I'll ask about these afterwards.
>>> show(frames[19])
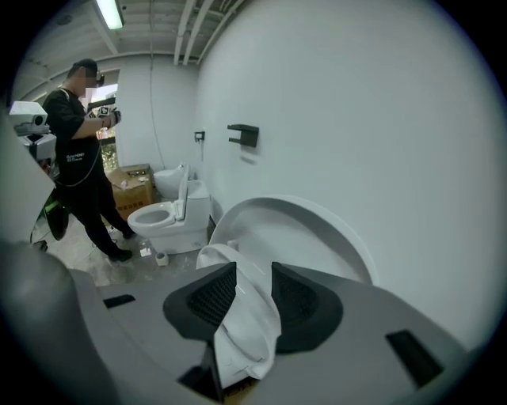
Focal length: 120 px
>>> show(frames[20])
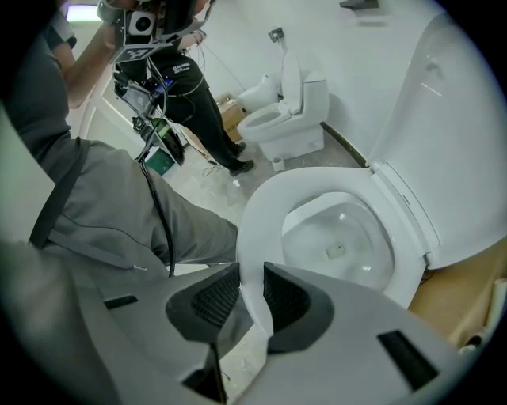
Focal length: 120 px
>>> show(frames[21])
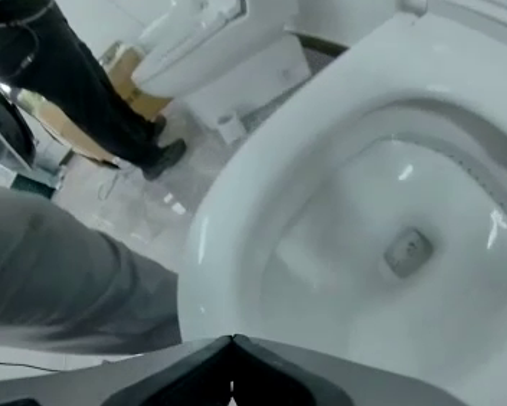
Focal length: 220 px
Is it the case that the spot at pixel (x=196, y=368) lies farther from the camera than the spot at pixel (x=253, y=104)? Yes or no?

No

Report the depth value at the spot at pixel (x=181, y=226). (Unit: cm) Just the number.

85.8

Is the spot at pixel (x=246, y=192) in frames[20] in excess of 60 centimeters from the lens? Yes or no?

Yes

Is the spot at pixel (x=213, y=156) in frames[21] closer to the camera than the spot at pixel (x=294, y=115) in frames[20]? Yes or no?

No

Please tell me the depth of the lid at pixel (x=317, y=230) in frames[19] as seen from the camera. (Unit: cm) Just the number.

13.2

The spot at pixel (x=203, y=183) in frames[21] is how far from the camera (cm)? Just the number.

91.6

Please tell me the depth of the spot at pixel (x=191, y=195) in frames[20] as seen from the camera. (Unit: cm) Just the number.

147.4

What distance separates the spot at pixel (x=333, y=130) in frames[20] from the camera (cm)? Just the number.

90.7

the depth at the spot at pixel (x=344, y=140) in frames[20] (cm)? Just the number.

81.4

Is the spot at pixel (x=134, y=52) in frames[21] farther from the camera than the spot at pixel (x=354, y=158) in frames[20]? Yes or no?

Yes

